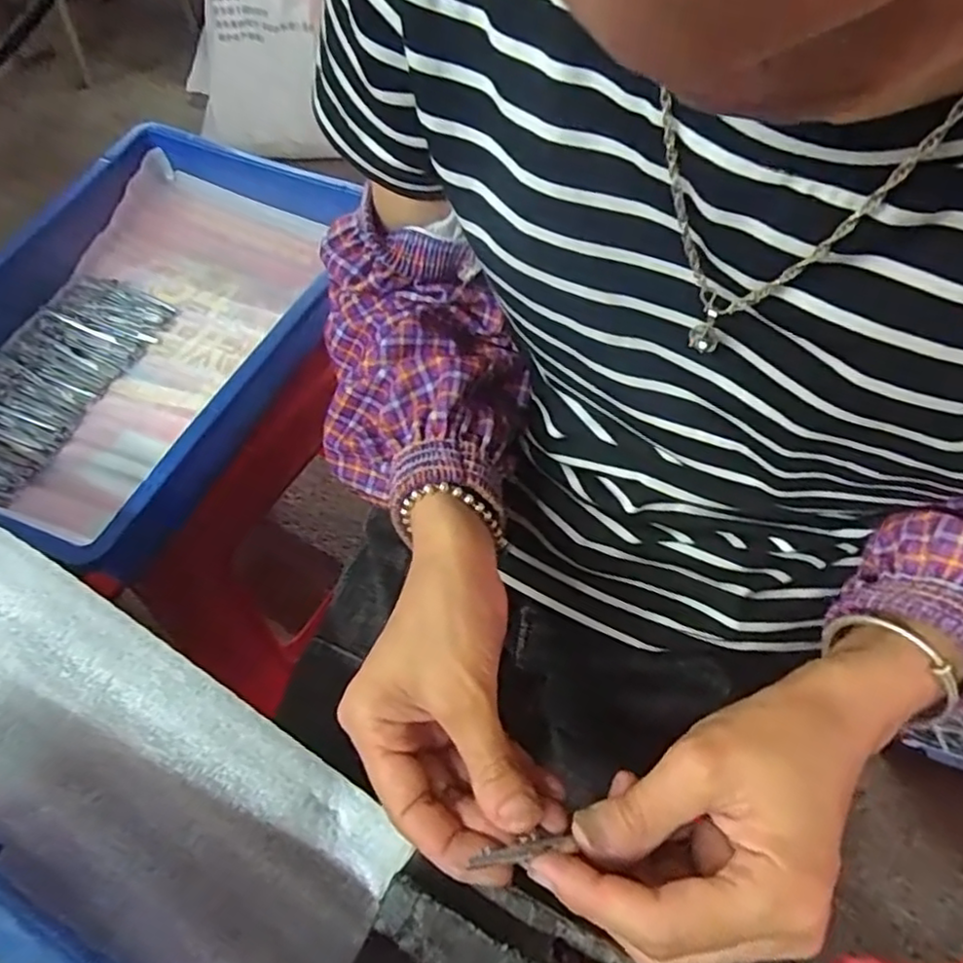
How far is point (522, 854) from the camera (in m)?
0.231
